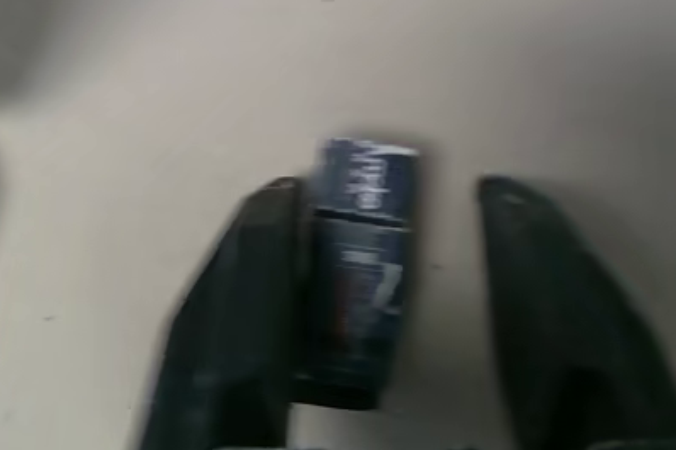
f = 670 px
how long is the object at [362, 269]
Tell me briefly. Estimated 0.045 m.
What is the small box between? The two gripper fingers
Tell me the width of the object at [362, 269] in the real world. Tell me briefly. Around 0.017 m, I'd say.
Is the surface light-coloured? Yes, the surface is light-coloured.
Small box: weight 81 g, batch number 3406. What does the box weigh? 81 g
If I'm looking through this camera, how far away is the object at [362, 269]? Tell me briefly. Its depth is about 0.110 m.
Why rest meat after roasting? Resting lets the juices settle back into the meat so fewer run out when it is cut.
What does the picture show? A small dark blue box-like object with white lettering lies on a pale surface between two dark gripper fingers.
